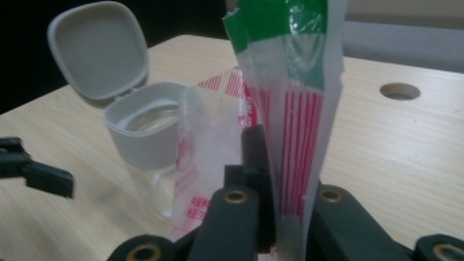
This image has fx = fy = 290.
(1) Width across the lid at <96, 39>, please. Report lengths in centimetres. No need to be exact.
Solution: approx. 8 centimetres
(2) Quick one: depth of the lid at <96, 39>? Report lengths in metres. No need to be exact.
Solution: approx. 0.24 metres
